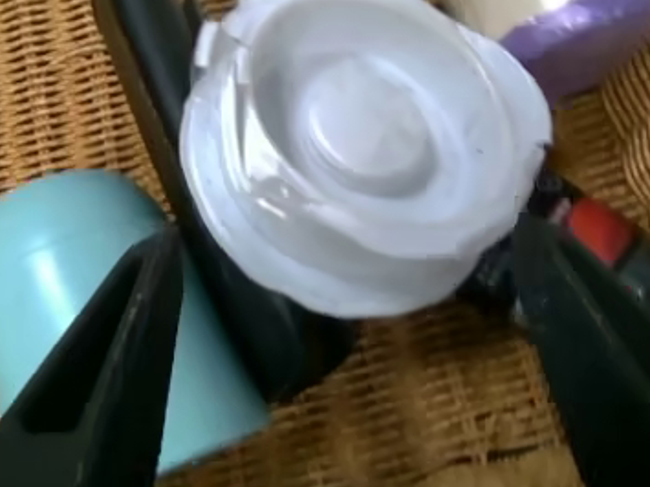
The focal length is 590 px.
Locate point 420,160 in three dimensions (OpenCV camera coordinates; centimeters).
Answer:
(2.0, -1.8, 12.9)

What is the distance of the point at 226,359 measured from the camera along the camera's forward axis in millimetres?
178

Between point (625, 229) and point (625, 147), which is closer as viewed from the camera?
point (625, 229)

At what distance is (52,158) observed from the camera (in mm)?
255

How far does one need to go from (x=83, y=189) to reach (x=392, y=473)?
0.501 feet

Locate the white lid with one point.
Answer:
[363,136]

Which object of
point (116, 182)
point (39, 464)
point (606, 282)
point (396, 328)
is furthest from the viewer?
point (396, 328)

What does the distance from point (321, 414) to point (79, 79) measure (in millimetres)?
181

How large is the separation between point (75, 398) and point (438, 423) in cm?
17.5

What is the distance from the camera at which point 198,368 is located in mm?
169

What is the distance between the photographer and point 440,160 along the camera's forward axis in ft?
0.43

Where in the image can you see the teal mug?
(72, 308)

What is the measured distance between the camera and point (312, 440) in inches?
9.02

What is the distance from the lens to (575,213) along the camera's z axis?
20.3cm

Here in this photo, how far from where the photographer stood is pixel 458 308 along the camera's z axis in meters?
0.24

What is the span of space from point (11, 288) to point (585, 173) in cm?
21.5

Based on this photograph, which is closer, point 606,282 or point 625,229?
point 606,282

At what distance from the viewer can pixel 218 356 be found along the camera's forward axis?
17.6cm

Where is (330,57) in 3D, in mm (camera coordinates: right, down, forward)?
(1, -41, 133)
